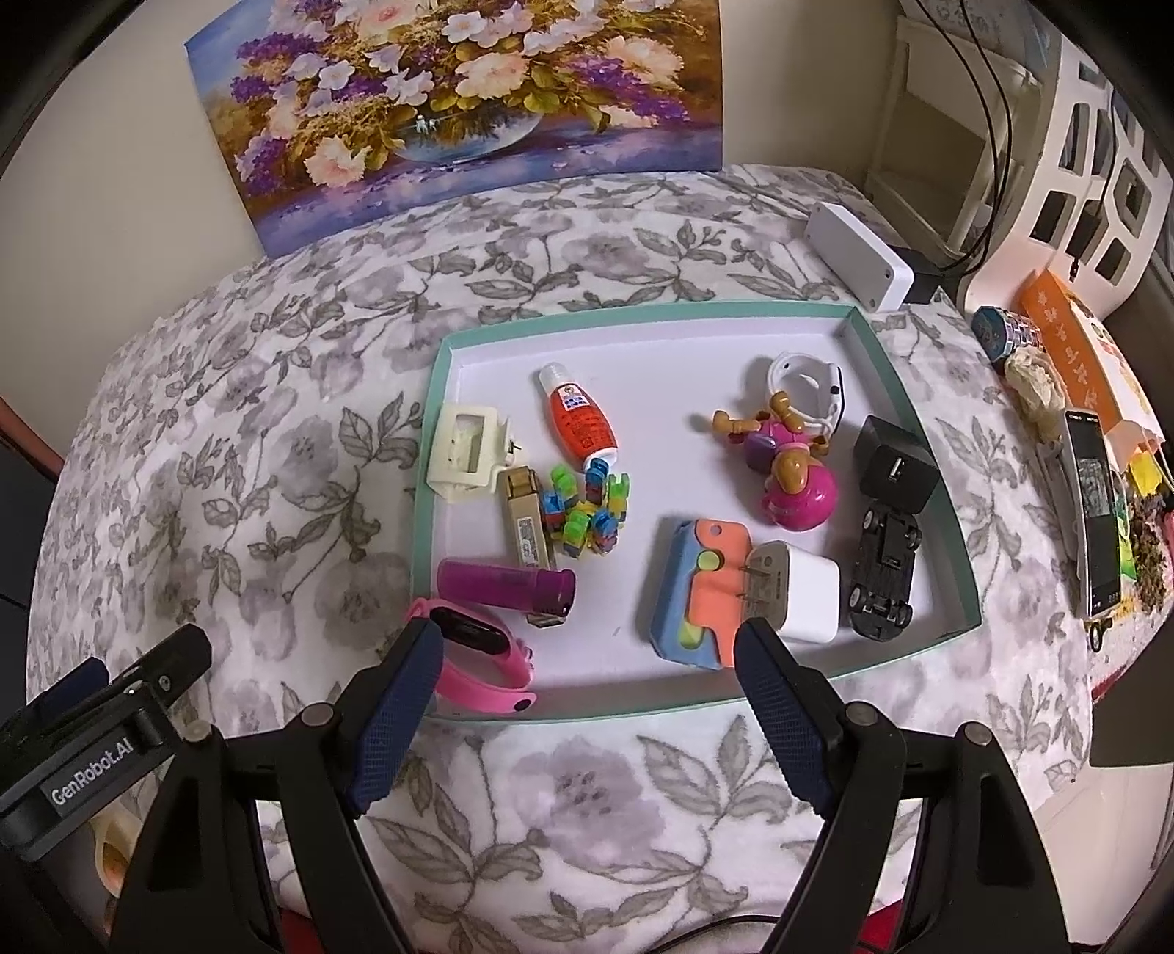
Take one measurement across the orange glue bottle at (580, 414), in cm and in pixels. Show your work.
True span ≈ 2.8 cm
Opposite edges: (553, 428), (598, 405)
Span in the image = √((598 − 553)² + (428 − 405)²) = 51 px
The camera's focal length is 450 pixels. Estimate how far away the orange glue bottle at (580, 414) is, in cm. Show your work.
Distance from the camera = focal length × true span ÷ span in the image = 450 × 2.8 ÷ 51 = 24.7 cm
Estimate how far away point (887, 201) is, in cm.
39.4
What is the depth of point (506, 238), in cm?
35.9
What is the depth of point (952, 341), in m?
0.276
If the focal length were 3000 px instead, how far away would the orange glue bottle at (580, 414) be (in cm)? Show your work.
Distance from the camera = focal length × true span ÷ span in the image = 3000 × 2.8 ÷ 51 = 164.7 cm
